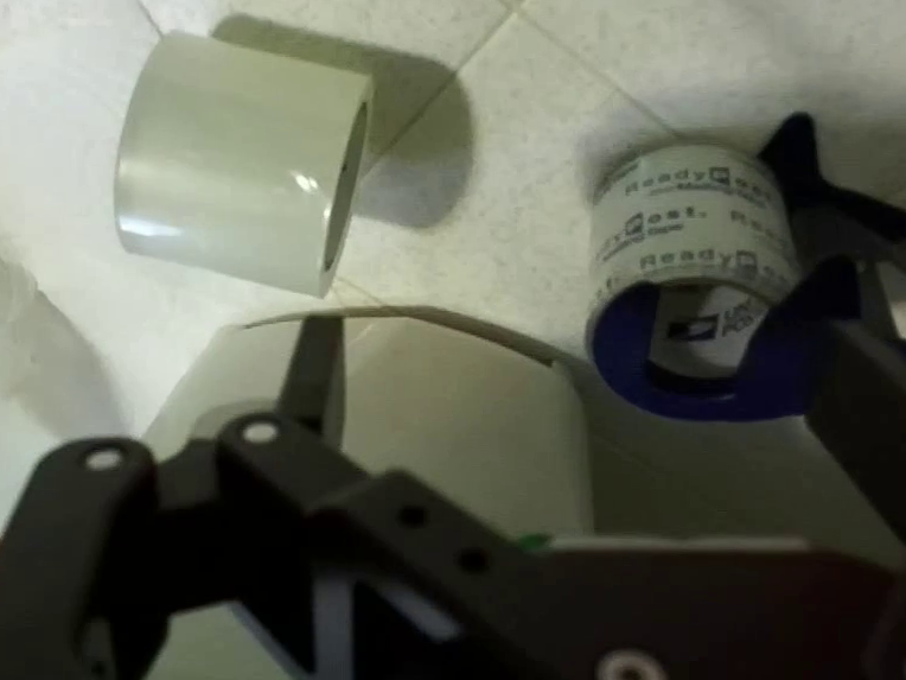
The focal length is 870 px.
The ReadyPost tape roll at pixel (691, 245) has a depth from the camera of 8 inches.
